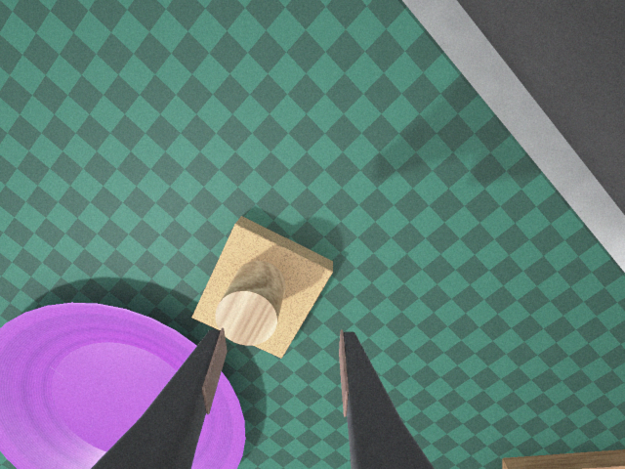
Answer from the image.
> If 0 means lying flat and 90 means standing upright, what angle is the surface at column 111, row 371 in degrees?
0
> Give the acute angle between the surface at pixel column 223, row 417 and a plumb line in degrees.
65
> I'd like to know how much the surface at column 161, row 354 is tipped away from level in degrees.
22
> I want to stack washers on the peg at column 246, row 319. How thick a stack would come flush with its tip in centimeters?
3.7
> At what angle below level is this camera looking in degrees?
70
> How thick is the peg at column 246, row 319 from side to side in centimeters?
3.1
